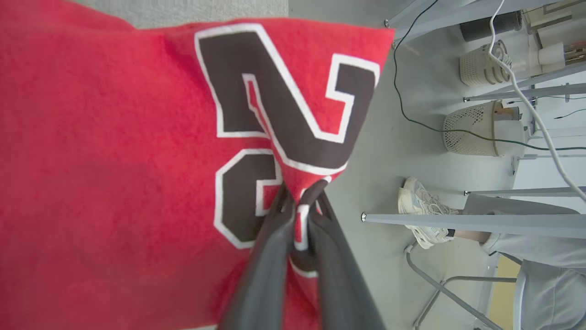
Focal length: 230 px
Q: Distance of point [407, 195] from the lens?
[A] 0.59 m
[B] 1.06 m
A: [B]
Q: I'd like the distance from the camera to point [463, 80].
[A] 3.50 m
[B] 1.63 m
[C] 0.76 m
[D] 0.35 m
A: [B]
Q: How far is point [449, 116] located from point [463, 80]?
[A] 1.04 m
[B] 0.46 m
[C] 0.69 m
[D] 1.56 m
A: [B]
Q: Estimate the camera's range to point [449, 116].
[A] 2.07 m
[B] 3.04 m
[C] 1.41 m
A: [C]
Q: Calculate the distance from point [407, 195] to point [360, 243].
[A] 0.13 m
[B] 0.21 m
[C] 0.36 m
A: [C]
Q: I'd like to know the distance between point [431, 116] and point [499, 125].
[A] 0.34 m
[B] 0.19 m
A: [A]
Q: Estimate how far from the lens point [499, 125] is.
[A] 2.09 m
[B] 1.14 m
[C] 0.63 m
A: [B]
